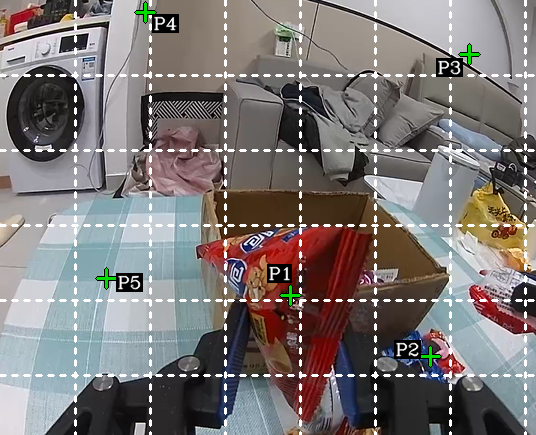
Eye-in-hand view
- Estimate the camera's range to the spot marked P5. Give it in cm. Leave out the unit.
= 31.0
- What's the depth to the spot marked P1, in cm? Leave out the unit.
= 9.0
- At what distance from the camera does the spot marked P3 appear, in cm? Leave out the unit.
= 199.5
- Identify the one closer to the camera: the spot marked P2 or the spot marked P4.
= spot marked P2
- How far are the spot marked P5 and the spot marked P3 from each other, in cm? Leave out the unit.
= 321.9
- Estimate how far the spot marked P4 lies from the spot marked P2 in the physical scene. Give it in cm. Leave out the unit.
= 179.1
